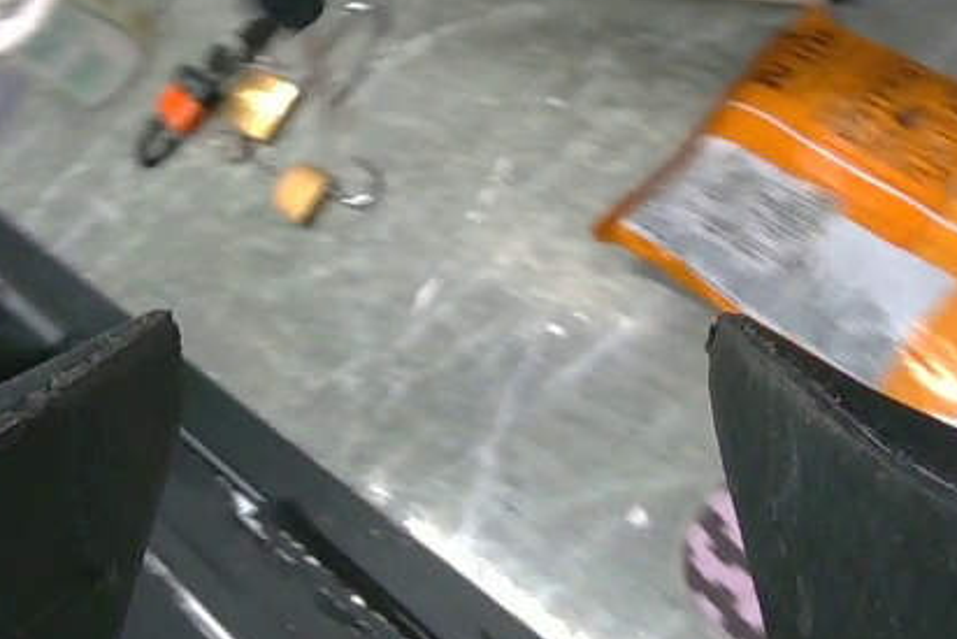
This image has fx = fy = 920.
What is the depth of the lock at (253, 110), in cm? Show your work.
True size ~ 4.9 cm
Opposite edges: (240, 131), (277, 75)
Apparent size = sqrt((277 - 240)**2 + (131 - 75)**2) = 67 px
Distance from the camera = focal length * true size / apparent size = 920 * 4.9 / 67 = 67.3 cm
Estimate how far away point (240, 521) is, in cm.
53.9
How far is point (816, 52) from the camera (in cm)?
46.1
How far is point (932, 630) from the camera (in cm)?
7.6
